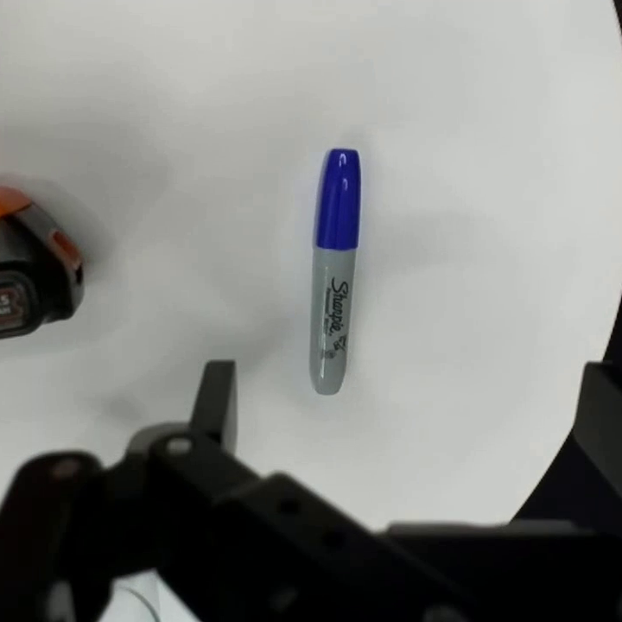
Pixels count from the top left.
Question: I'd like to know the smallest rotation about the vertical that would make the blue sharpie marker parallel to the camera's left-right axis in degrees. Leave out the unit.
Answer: 87

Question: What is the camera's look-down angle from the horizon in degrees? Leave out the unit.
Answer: 66

